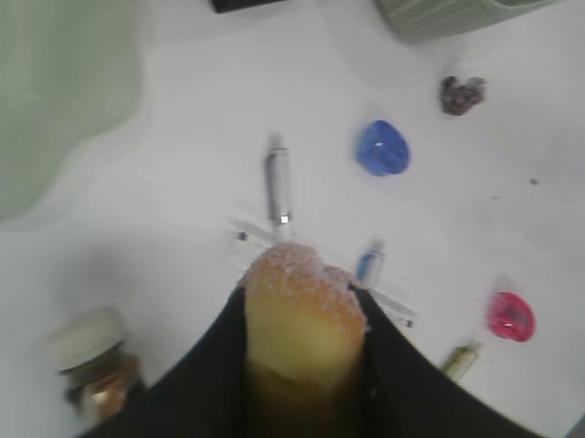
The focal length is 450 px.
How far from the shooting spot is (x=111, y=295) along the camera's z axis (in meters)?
0.257

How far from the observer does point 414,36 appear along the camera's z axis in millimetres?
368

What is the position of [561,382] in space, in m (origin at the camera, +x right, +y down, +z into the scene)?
(0.263, 0.176, 0.444)

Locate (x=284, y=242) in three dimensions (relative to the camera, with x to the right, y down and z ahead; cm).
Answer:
(-0.6, 2.6, 30.3)

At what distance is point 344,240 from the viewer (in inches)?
13.21

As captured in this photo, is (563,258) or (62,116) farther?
(563,258)

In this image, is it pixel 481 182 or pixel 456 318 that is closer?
pixel 456 318

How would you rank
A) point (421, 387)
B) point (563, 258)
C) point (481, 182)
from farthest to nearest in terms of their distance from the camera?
point (563, 258), point (481, 182), point (421, 387)

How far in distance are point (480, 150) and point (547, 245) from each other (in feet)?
0.416

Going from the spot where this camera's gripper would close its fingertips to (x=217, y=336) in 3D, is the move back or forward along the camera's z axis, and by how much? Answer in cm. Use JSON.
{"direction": "back", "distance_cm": 2.8}

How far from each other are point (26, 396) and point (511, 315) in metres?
0.364

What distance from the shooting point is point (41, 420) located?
23.8 centimetres

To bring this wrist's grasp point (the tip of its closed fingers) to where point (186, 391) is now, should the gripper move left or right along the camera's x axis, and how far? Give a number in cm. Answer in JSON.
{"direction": "left", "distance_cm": 1.9}

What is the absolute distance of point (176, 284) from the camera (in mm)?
274

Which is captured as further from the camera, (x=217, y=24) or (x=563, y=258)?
(x=563, y=258)

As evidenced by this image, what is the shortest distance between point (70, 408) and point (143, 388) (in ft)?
0.162

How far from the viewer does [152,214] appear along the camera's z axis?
271 millimetres

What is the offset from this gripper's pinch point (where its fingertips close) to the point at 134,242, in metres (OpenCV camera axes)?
(-0.095, -0.009, 0.144)

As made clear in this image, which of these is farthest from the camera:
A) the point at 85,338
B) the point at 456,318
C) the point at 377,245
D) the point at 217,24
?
the point at 456,318

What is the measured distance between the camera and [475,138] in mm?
414

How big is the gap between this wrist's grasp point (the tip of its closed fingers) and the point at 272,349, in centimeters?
2.9

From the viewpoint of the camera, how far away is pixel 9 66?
0.235m

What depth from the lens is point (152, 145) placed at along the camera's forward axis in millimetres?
274

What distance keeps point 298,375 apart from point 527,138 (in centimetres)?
44.1

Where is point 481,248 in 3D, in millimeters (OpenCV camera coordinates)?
(168, 40, 405)

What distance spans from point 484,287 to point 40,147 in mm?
361

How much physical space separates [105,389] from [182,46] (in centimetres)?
20.3
